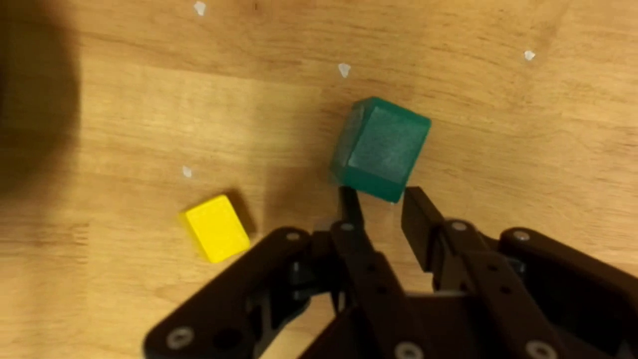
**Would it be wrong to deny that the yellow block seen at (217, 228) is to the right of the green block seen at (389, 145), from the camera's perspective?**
no

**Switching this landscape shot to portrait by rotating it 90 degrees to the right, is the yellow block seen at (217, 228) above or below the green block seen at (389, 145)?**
above

